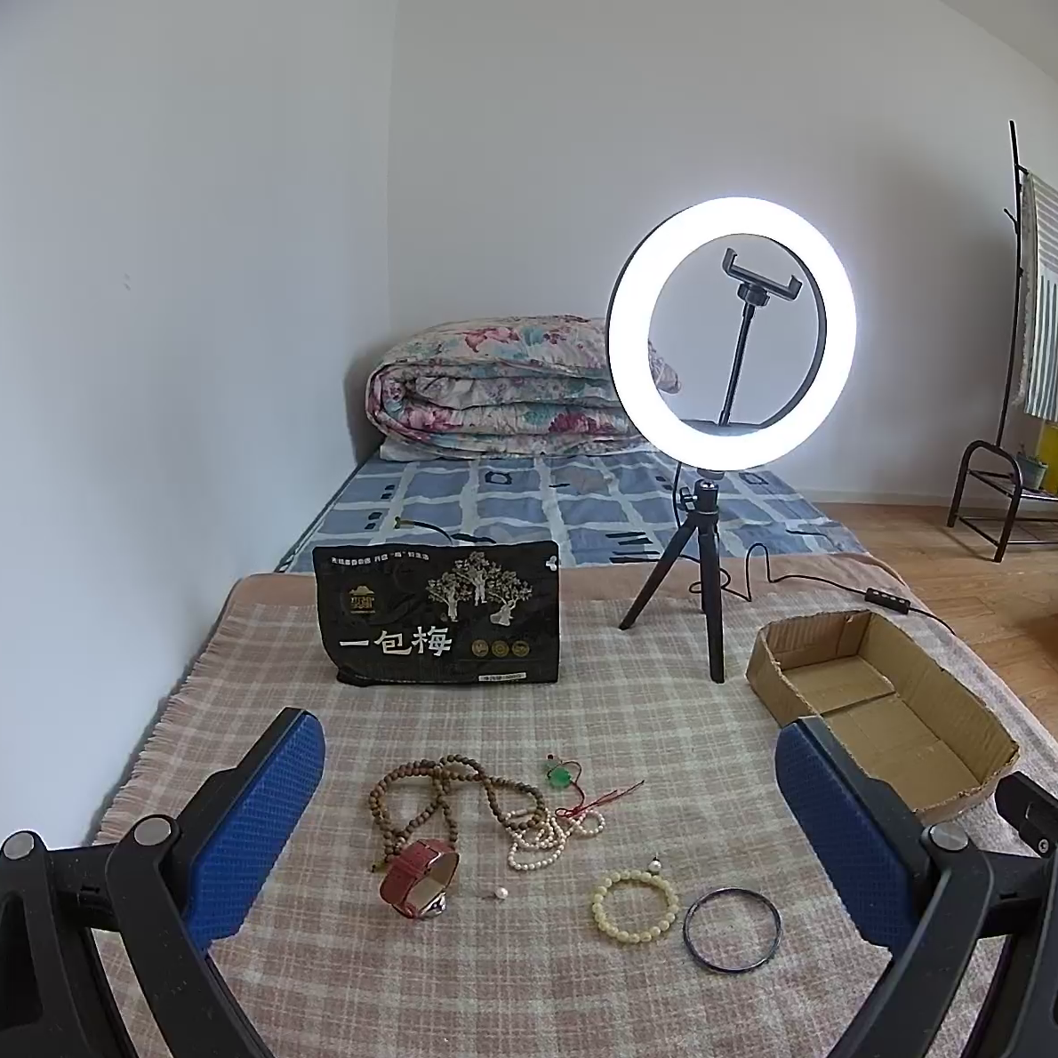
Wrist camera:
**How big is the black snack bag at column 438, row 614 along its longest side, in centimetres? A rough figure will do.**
About 24 centimetres.

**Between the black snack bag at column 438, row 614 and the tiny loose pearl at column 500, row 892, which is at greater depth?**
The black snack bag.

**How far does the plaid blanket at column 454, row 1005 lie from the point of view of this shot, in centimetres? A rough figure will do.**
About 25 centimetres.

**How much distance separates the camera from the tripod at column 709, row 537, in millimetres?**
About 540 millimetres.

